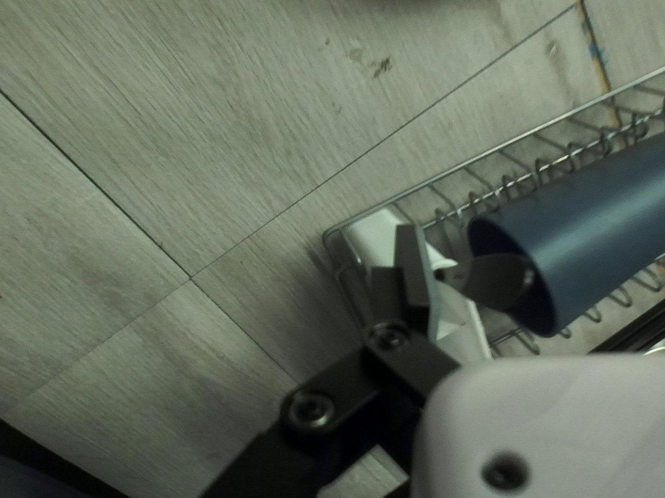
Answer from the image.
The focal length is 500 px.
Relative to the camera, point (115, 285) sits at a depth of 0.336 m.
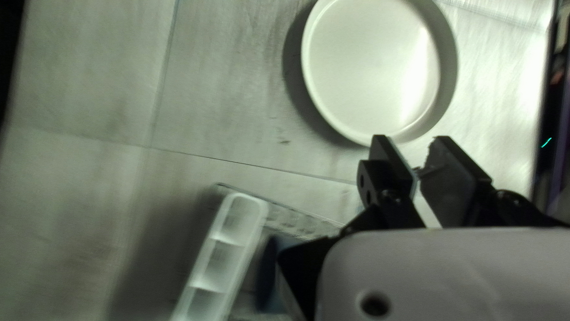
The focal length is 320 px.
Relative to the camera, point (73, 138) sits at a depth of 0.417 m.
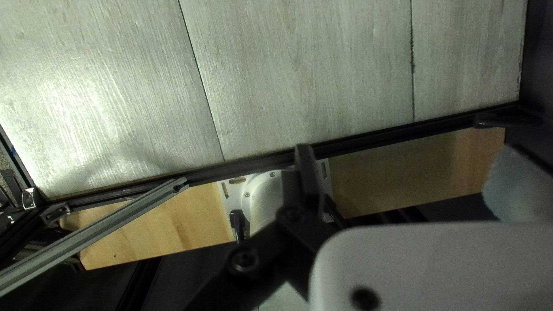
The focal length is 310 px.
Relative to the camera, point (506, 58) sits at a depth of 0.460 m.
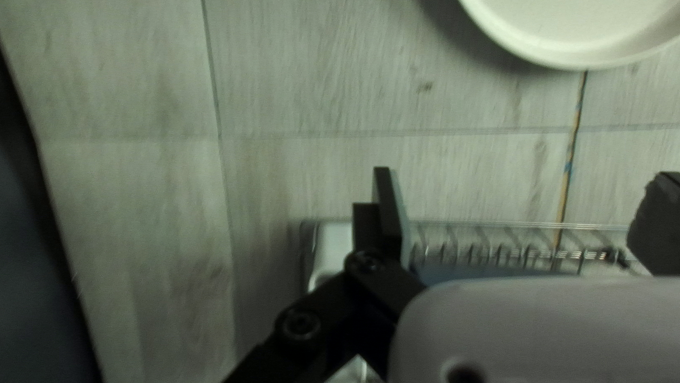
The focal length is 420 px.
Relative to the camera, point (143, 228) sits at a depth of 0.386 m.
